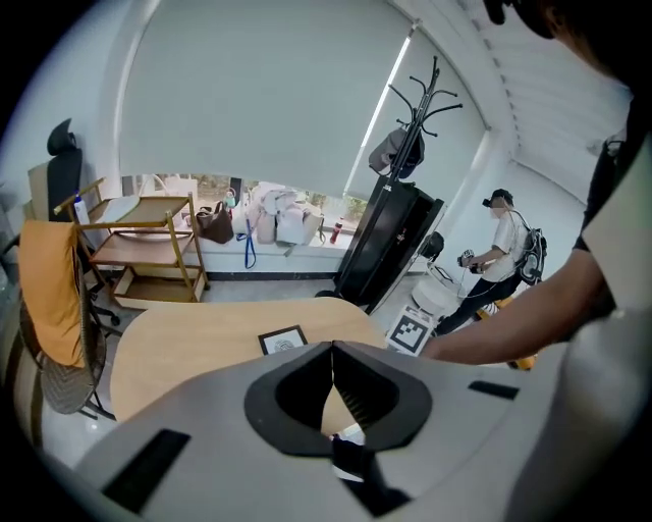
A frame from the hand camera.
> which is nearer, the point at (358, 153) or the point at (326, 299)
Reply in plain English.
It's the point at (326, 299).
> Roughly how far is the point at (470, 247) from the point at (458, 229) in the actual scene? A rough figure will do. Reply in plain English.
Approximately 29 centimetres.
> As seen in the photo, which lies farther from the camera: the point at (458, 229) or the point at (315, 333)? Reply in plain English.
I think the point at (458, 229).
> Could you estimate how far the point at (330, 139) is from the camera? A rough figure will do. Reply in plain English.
Close to 92 centimetres.
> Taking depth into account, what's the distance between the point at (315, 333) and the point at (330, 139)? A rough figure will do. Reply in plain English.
My estimate is 121 centimetres.
